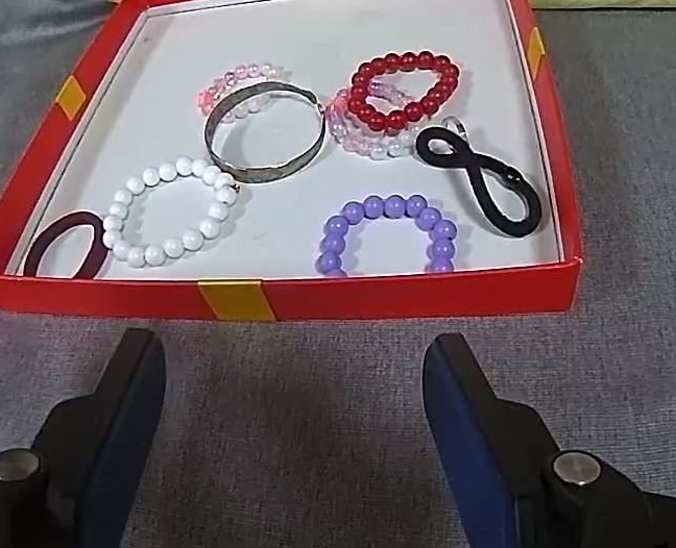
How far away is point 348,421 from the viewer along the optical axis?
223mm

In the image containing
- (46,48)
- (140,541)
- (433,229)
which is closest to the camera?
(140,541)

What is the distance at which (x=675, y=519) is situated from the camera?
0.255ft

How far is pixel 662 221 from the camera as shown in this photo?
26.0 centimetres

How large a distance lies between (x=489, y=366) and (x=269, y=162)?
0.149m

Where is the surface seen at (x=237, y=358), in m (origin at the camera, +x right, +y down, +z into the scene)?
(-0.039, 0.034, 0.247)

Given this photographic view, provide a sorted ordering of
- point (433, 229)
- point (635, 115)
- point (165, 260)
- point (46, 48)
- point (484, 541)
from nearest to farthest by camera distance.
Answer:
point (484, 541) < point (433, 229) < point (165, 260) < point (635, 115) < point (46, 48)

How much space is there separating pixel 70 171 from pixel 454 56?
226mm

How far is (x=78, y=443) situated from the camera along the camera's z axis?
85 mm

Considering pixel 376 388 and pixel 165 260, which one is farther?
pixel 165 260

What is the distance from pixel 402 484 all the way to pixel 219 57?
0.932ft

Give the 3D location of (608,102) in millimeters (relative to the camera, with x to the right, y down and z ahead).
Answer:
(147, -87, 314)

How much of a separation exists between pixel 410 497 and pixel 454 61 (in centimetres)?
23.6

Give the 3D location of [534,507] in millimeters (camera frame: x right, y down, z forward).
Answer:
(26, 32, 79)

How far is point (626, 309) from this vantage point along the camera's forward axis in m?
0.234

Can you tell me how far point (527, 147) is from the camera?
0.288m

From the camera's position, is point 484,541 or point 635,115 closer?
point 484,541

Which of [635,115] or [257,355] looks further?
[635,115]

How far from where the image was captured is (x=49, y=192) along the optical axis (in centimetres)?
32.5

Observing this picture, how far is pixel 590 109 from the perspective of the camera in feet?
1.025

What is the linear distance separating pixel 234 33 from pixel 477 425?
0.359 meters

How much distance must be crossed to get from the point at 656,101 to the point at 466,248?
15.7 centimetres

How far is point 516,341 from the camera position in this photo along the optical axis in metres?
0.234
